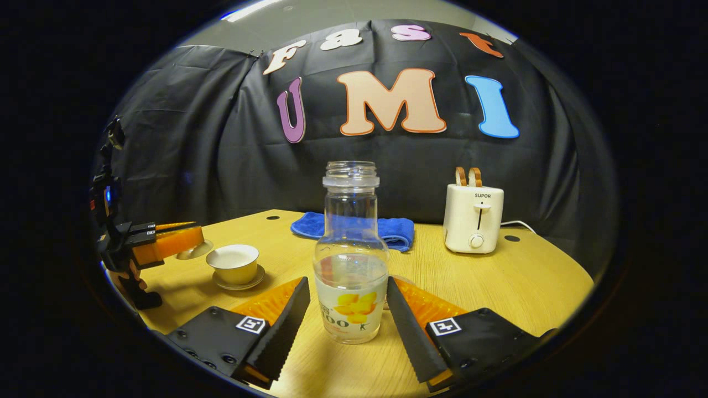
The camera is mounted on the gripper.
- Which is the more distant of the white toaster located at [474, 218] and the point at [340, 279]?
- The white toaster located at [474, 218].
